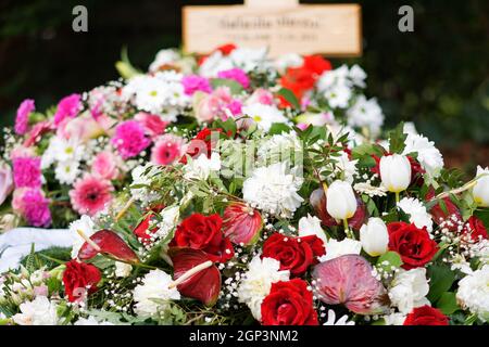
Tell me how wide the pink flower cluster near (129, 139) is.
0.07m.
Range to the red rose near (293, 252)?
1.26m.
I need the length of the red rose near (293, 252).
0.07m.
